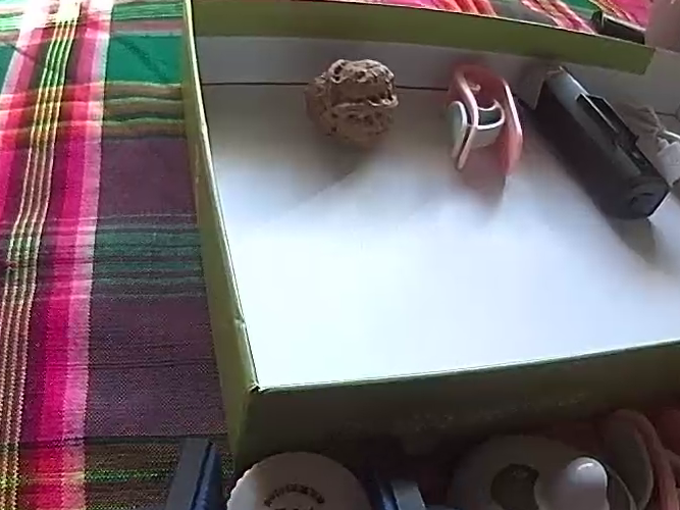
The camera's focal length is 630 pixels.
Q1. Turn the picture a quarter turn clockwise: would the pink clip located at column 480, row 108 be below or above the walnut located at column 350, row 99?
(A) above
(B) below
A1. B

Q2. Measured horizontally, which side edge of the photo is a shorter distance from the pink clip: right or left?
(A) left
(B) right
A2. B

